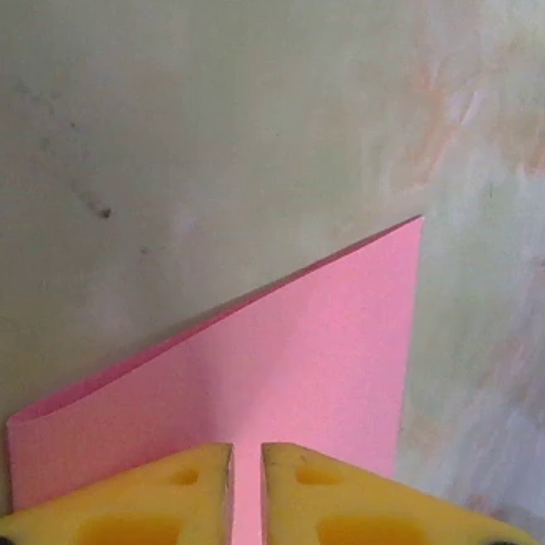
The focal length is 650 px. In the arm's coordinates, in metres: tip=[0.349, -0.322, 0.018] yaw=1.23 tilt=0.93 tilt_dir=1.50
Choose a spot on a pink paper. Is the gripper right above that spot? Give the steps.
Pink paper: pixel (302, 363)
Going straight down, the gripper lands at: (220, 420)
Error right in the picture ≈ 0.022 m
Error up in the picture ≈ 0.001 m
Picture right, in the arm's axes = (cos(yaw), sin(yaw)) = (cos(1.23), sin(1.23)) = (0.334, 0.942)
Picture up, in the arm's axes = (-sin(yaw), cos(yaw)) = (-0.942, 0.334)
Move = error right × picture right + error up × picture up = 0.022 × (0.334, 0.942) + 0.001 × (-0.942, 0.334) = (0.006, 0.021) m
New position = tip + move = (0.349, -0.322) + (0.006, 0.021) = (0.355, -0.301) m
Distance to move = √(0.006² + 0.021²) = 0.022 m
Lined up (within 0.02 m)? 0.022 ≥ 0.02, so no
